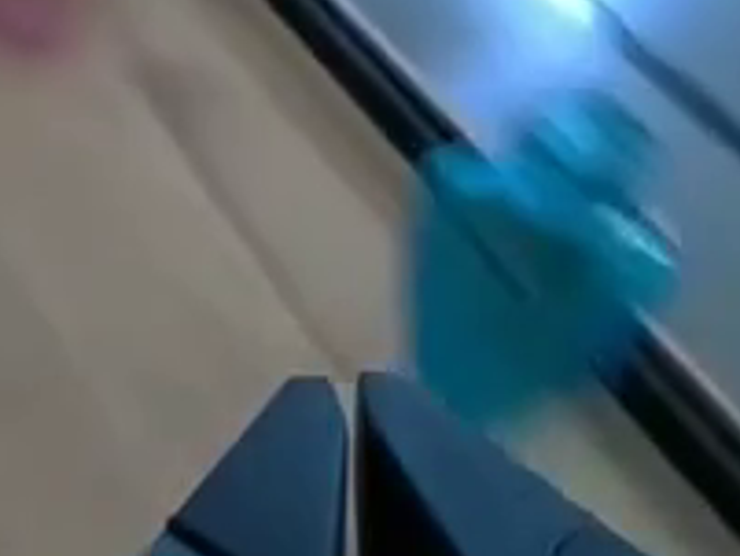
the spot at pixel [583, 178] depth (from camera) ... 15.2 in
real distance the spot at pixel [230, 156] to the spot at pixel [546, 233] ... 7.7 in
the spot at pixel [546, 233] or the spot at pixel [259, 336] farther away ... the spot at pixel [259, 336]
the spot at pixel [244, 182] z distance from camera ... 20.9 in
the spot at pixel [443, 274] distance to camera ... 16.6 in
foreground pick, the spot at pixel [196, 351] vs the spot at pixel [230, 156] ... the spot at pixel [196, 351]
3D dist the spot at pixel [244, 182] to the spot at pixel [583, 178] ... 7.4 in
